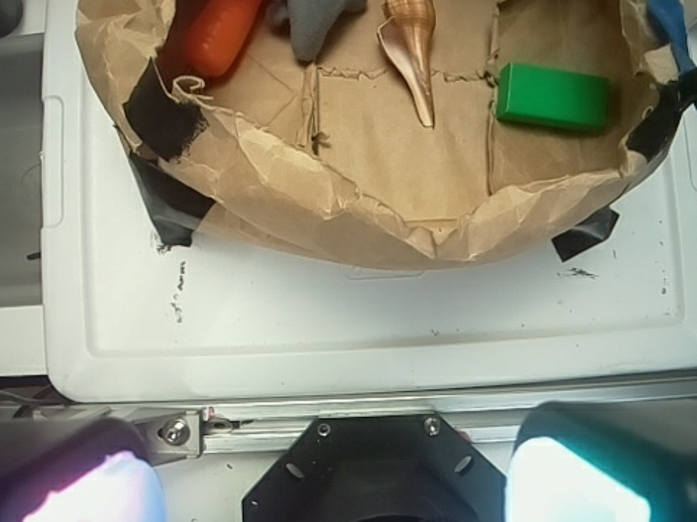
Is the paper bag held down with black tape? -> Yes
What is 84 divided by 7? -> 12
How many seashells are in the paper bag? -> One
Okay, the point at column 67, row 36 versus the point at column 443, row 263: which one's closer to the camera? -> the point at column 443, row 263
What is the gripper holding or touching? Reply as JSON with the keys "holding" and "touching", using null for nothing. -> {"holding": null, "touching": null}
